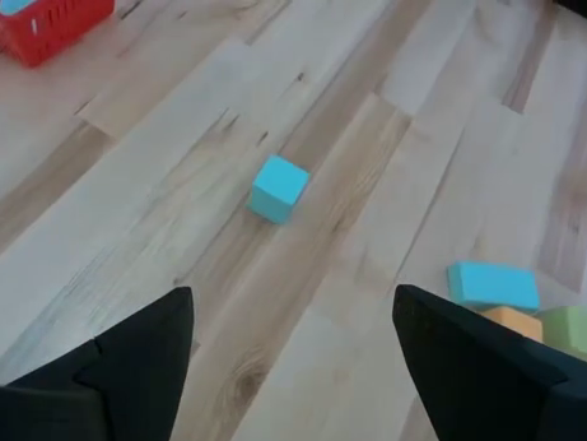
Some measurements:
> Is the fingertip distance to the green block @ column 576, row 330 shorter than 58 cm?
yes
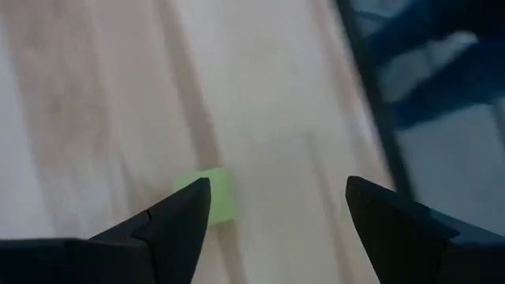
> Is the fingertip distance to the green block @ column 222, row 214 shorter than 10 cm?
yes
